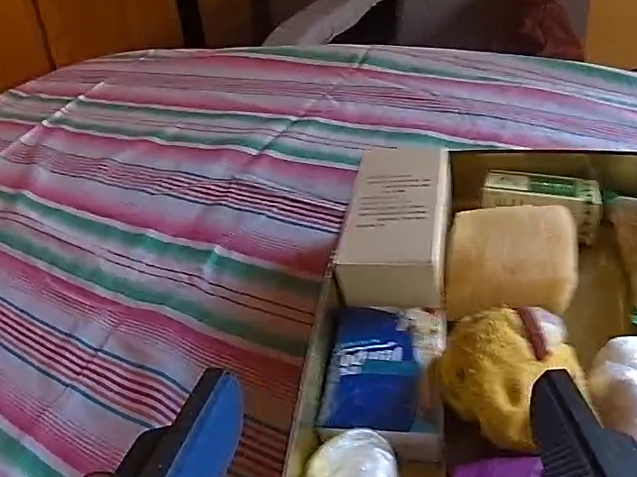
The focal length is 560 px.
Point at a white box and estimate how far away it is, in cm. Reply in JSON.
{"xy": [398, 222], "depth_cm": 28.0}
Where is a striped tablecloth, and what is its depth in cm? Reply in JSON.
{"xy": [109, 231], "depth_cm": 38.6}
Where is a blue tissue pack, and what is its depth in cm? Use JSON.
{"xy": [375, 380], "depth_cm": 23.6}
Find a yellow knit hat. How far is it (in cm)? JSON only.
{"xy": [502, 375], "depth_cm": 20.7}
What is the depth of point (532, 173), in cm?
33.8
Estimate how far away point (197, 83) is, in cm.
58.7
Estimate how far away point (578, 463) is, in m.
0.084
